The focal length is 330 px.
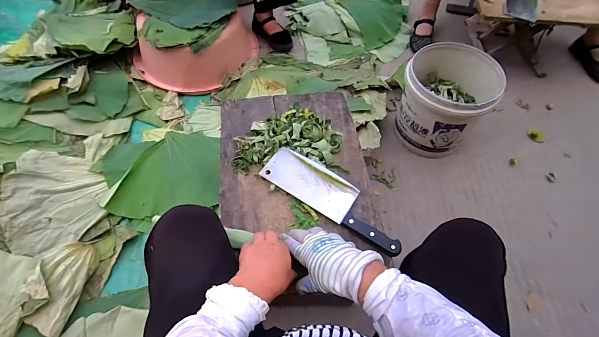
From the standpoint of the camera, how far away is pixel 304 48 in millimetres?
1367

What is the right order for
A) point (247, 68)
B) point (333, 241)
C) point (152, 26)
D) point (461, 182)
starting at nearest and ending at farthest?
point (333, 241), point (461, 182), point (152, 26), point (247, 68)

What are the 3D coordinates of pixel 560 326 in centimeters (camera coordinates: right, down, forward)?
(63.7, 38.5, 80.3)

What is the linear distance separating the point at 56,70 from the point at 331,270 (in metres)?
1.15

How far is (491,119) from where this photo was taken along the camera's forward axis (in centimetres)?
108.2

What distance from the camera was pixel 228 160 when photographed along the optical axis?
66.1 centimetres

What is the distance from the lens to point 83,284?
78.8 centimetres

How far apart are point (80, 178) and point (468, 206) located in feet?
3.63

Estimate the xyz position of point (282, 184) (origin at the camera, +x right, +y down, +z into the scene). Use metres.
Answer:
(-0.032, 0.030, 0.614)

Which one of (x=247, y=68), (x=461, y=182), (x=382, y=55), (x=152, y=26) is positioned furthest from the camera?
(x=382, y=55)

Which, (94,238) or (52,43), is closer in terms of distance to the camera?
(94,238)

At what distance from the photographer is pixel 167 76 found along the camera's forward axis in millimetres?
1178

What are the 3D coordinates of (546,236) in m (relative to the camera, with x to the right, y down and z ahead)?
(0.700, 0.192, 0.934)

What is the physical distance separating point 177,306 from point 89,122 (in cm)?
86.8

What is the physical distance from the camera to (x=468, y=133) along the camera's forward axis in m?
1.05

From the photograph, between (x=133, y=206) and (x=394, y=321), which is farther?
(x=133, y=206)

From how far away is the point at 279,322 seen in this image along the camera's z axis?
30.30 inches

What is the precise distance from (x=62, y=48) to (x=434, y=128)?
1223 mm

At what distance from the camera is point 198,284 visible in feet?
1.39

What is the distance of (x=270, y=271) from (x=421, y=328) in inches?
7.44

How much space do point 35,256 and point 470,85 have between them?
4.362 feet

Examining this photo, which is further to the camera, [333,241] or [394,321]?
[333,241]

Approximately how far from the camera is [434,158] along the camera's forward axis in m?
1.04
